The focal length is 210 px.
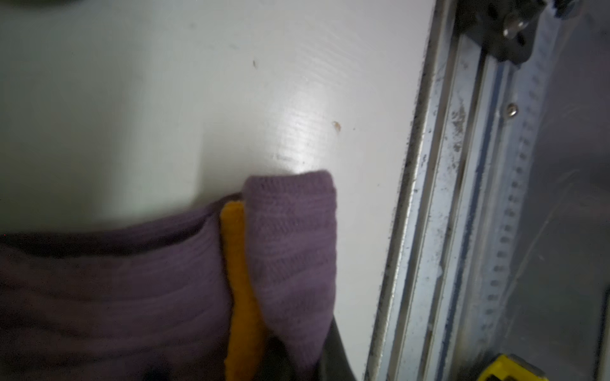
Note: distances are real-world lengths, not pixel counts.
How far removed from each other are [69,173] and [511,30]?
22.5cm

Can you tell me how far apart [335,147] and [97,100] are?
0.293ft

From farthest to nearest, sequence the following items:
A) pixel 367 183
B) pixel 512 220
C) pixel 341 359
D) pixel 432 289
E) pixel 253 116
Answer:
pixel 512 220 > pixel 432 289 > pixel 367 183 > pixel 253 116 > pixel 341 359

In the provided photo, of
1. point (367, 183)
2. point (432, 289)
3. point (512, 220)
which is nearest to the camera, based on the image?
point (367, 183)

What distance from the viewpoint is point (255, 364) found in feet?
0.24

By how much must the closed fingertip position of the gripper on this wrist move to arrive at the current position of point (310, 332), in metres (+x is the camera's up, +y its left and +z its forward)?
(0.012, -0.002, -0.031)

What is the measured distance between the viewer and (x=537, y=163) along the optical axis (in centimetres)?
17.8

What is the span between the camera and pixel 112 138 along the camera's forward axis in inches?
2.75

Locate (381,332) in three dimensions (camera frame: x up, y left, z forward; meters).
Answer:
(-0.081, -0.047, 0.130)

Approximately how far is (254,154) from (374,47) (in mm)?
80

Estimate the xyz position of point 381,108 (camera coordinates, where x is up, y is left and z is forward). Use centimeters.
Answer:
(4.1, -4.1, 11.3)

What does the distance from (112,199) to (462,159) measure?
184mm

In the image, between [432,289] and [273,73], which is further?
[432,289]

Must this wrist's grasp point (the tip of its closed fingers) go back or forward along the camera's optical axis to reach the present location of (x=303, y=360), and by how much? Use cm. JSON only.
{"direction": "back", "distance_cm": 3.2}

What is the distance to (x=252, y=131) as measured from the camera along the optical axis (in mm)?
87

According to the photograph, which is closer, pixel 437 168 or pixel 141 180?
pixel 141 180

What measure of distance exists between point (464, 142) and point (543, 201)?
0.404 ft

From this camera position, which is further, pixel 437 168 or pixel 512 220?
pixel 512 220

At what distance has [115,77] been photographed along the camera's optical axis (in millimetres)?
69

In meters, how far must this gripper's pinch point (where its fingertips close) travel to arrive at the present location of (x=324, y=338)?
0.03

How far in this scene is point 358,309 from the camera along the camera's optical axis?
120mm

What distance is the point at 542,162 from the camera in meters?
0.18

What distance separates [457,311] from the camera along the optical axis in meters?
0.15

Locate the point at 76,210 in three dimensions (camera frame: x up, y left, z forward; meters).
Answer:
(-0.006, 0.073, 0.068)

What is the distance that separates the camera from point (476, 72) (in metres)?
0.14

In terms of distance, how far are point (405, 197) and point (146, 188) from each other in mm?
127

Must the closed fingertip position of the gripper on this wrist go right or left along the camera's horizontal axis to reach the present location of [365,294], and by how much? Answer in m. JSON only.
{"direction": "right", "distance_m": 0.035}
